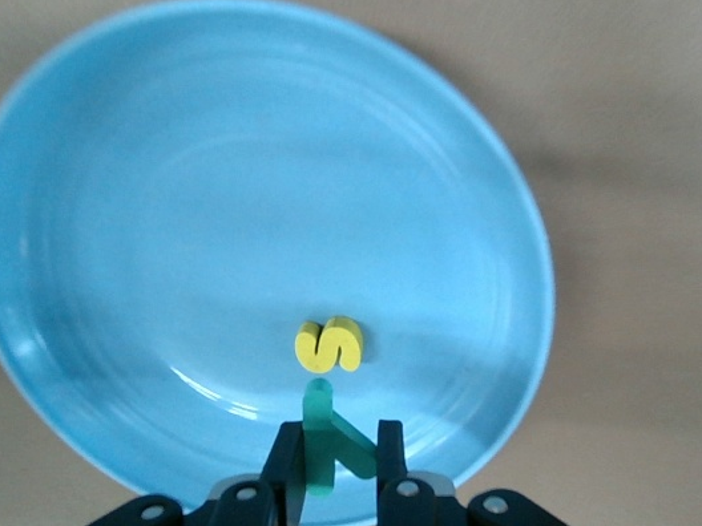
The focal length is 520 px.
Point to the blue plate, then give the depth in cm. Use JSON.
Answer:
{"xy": [210, 197], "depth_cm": 17.9}

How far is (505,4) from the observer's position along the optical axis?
149 mm

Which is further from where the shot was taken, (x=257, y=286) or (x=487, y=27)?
(x=257, y=286)

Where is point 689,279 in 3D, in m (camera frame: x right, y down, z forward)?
(0.119, 0.006, 0.175)

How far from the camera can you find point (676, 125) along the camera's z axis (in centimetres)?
15.6

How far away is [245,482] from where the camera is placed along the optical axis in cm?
12.2

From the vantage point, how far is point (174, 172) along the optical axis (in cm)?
17.6

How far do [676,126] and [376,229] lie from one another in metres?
0.101

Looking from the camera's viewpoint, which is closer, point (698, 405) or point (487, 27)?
point (487, 27)

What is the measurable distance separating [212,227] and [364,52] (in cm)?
8.1

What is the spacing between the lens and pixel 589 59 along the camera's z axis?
152mm

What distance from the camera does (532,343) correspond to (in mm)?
172

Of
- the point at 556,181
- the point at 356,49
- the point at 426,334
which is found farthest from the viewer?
the point at 426,334

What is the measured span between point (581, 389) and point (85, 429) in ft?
0.651

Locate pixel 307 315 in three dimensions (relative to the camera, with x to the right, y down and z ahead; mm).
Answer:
(-16, 19, 193)

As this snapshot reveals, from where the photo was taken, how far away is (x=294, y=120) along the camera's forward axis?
0.537ft

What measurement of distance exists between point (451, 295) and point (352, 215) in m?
0.044

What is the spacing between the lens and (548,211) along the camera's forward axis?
0.565 feet
